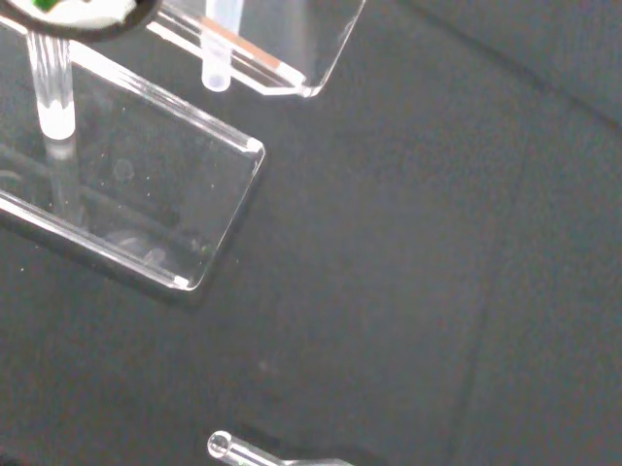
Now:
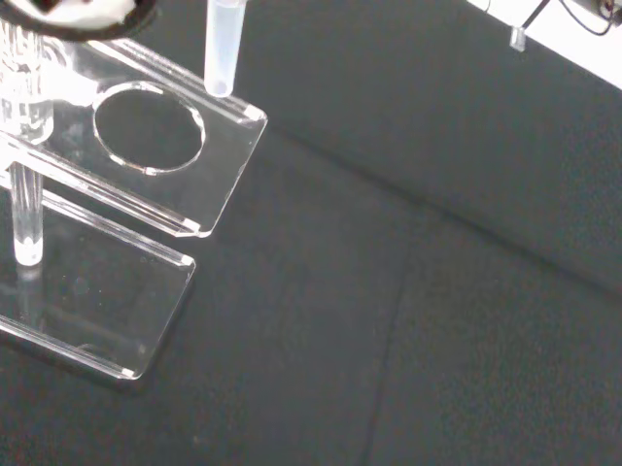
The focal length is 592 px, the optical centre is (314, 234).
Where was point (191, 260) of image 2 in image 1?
[260, 145]
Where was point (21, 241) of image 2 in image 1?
[47, 105]
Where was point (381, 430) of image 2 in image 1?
[483, 367]
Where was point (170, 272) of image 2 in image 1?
[233, 158]
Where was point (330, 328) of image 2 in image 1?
[427, 240]
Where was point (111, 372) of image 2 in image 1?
[161, 279]
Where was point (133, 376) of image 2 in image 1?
[188, 286]
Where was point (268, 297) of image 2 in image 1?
[352, 197]
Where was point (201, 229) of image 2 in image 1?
[306, 83]
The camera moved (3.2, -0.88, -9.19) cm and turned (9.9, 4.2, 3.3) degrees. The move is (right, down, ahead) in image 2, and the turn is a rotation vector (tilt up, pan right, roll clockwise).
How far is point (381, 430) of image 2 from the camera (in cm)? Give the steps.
In image 1: (483, 367)
Lens distortion: small
Without the rotation = (483, 367) rotated by (-9.9, -4.2, -3.3) degrees = (455, 467)
Parallax in x = 455 - 381 = 74 px
Pixels from centre = 455 - 314 = 141 px
Depth = (focal length * move right - pixels from centre * move ahead) / parallax = (592 * 3.2 - 141 * (-9.19)) / 74 = (1894.4 - (-1295.79)) / 74 = 3190.19 / 74 = 43.1 cm
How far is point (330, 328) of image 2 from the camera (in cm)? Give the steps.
In image 1: (427, 240)
Lens distortion: small
Without the rotation = (427, 240) rotated by (-9.9, -4.2, -3.3) degrees = (387, 337)
Parallax in x = 387 - 330 = 57 px
Pixels from centre = 387 - 314 = 73 px
Depth = (focal length * move right - pixels from centre * move ahead) / parallax = (592 * 3.2 - 73 * (-9.19)) / 57 = (1894.4 - (-670.87)) / 57 = 2565.27 / 57 = 45.0 cm
